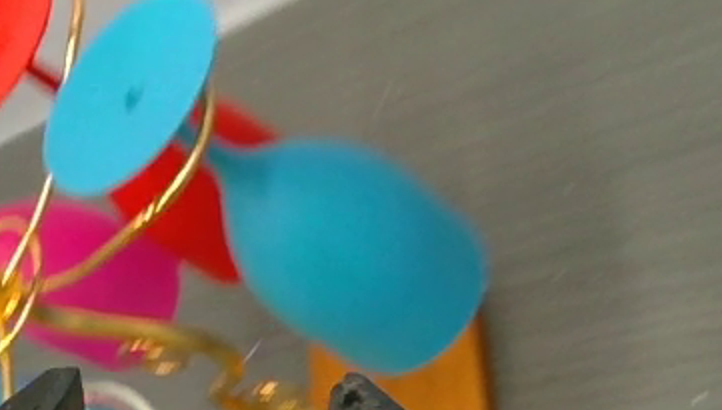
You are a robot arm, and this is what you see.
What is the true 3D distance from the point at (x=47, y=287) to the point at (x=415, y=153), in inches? 14.7 inches.
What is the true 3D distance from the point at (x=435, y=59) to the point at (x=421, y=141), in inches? 2.6 inches.
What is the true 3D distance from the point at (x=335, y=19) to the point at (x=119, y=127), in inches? 19.7 inches.
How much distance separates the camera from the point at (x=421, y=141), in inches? 25.3 inches.
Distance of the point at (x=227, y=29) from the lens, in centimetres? 81.8 centimetres.
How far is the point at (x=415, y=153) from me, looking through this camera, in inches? 25.2 inches.
